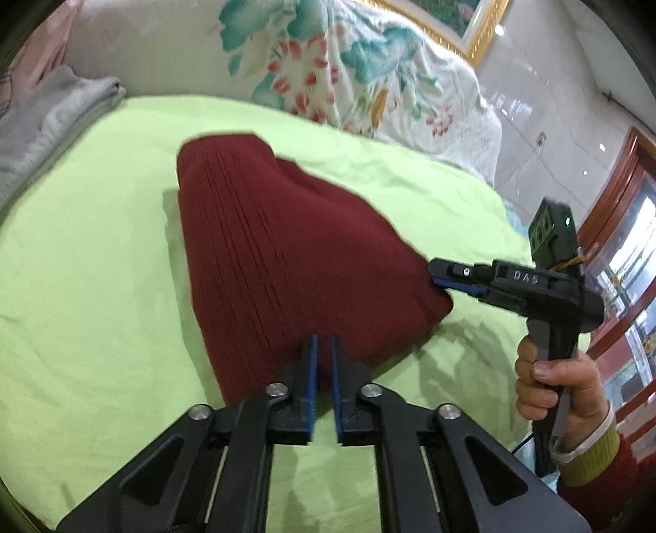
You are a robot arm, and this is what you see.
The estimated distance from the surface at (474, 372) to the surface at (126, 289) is 35.8cm.
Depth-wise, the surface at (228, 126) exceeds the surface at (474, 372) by 15.0cm.
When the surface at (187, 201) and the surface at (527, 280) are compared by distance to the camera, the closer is the surface at (527, 280).
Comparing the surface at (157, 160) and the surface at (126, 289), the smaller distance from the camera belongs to the surface at (126, 289).
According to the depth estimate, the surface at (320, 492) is 12.1cm from the camera.
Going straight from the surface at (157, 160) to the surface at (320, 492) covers 41.3cm.
